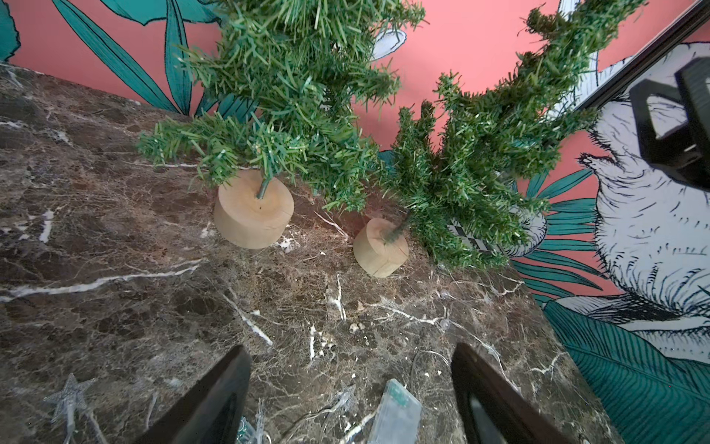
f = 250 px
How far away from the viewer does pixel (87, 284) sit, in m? 0.254 m
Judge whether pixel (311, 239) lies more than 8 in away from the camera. Yes
